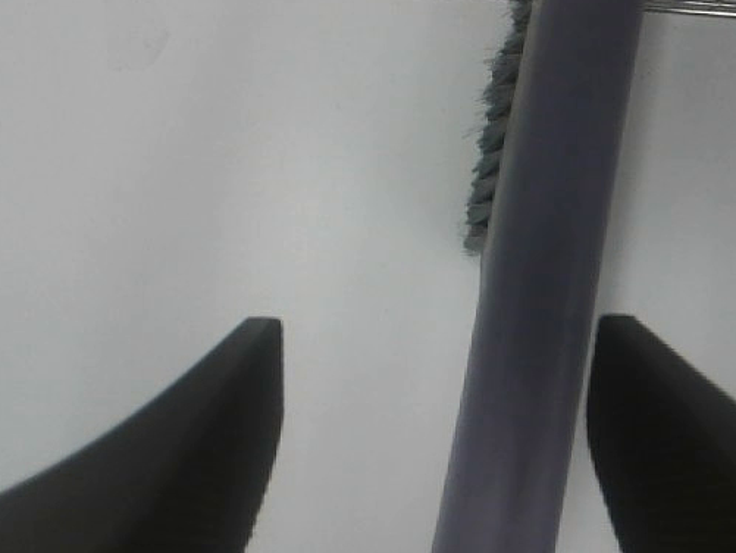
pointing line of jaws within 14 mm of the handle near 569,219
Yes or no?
no

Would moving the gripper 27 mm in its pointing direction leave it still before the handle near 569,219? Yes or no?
yes

